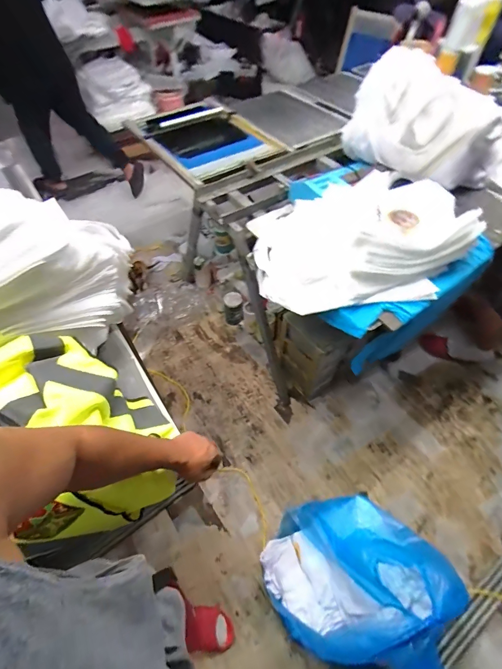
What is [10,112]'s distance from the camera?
79.41 inches

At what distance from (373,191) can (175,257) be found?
4.614 feet

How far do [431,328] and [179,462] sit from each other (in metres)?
1.568

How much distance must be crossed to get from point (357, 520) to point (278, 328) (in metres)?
0.953

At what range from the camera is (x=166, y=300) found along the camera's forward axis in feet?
6.507

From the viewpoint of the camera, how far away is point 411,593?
105.3cm

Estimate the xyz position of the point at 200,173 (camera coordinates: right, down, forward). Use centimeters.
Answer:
(-19.6, -62.8, 132.7)

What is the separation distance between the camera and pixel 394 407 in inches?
65.02

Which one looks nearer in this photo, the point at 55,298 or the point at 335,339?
the point at 55,298

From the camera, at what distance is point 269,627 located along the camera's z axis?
1.152 m

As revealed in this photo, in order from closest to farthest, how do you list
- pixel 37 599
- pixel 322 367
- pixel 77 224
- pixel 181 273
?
pixel 37 599 → pixel 77 224 → pixel 322 367 → pixel 181 273

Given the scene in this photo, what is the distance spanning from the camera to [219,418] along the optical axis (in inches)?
62.74

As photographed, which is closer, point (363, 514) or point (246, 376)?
point (363, 514)

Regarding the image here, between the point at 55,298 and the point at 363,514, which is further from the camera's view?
the point at 363,514

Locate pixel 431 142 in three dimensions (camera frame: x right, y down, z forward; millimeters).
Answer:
(582, -619, 1093)

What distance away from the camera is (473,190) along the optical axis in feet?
4.209

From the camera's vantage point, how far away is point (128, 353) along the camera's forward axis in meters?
0.842

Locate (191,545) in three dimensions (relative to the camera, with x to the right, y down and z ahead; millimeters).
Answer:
(-224, 798, 1285)

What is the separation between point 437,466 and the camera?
1.465 m

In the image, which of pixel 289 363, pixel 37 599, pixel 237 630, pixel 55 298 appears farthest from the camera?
pixel 289 363

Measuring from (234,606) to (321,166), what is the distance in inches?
68.85

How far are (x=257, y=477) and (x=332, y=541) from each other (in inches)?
15.52

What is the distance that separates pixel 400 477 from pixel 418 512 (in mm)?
137
